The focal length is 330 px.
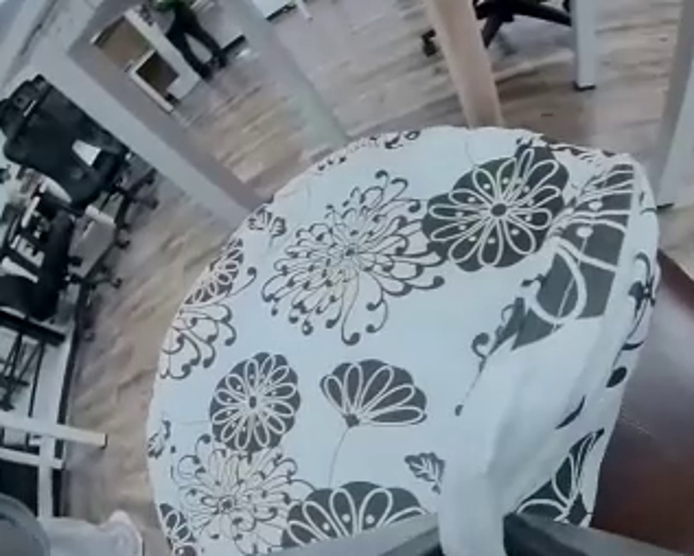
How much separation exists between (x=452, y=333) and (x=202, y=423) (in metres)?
0.18

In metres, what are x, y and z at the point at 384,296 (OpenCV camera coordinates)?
(0.020, 0.010, 0.190)

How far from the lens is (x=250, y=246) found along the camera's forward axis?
274 millimetres

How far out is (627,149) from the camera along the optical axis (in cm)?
62.3

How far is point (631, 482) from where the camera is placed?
0.09 meters

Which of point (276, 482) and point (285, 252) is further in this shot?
point (285, 252)

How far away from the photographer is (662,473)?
8.5 cm

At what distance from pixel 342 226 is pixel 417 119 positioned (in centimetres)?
103.4

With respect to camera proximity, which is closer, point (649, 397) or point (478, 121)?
point (649, 397)

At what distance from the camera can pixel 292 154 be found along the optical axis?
1456mm

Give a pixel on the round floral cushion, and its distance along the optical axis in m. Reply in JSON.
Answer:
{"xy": [371, 318], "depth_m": 0.189}

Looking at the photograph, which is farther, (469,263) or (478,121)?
(478,121)

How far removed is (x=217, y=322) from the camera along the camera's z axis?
0.26m

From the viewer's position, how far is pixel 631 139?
63.1 centimetres

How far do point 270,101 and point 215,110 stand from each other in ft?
3.08

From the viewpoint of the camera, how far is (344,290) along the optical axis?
210 millimetres

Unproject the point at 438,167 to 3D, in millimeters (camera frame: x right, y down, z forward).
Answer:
(52, -69, 202)

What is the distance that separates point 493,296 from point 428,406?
63 mm
